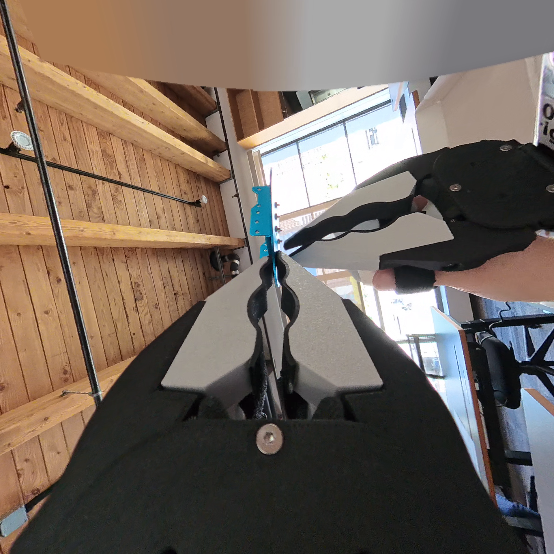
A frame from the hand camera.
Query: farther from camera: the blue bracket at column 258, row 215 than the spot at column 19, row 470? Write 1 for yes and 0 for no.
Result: 0
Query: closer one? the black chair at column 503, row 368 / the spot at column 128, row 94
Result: the black chair at column 503, row 368
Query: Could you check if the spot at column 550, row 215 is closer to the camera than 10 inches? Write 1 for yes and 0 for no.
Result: 1
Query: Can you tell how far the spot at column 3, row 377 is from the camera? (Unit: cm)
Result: about 147.7 centimeters
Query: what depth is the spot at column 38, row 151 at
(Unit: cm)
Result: about 136.9 centimeters
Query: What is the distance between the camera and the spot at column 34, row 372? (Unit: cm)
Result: about 161.3 centimeters
